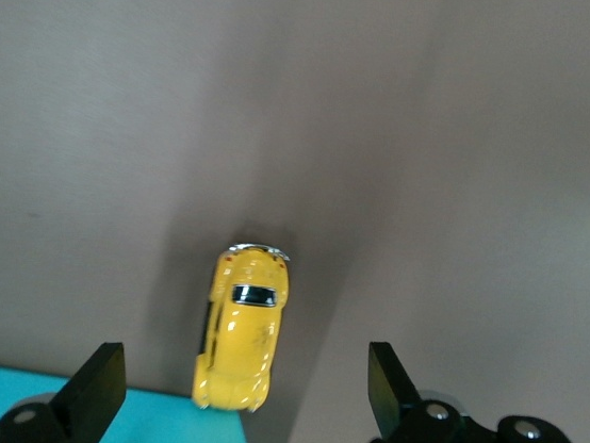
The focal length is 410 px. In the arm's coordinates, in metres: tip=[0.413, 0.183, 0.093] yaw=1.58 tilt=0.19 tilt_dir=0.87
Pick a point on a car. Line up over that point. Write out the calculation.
Car: pixel (250, 284)
Going straight down, the gripper lands at: (237, 285)
Error right in the picture ~ 0.006 m
Error up in the picture ~ 0.000 m
Picture right, in the arm's axes = (cos(yaw), sin(yaw)) = (cos(1.58), sin(1.58)) = (-0.009, 1.000)
Picture up, in the arm's axes = (-sin(yaw), cos(yaw)) = (-1.000, -0.009)
Move = error right * picture right + error up * picture up = 0.006 * (-0.009, 1.000) + 0.000 * (-1.000, -0.009) = (0.000, 0.006) m
Target = tip + move = (0.413, 0.183) + (0.000, 0.006) = (0.413, 0.189) m
Length of the move = sqrt(0.000**2 + 0.006**2) = 0.006 m
Already lined up (within 0.02 m)? 0.006 < 0.02, so yes
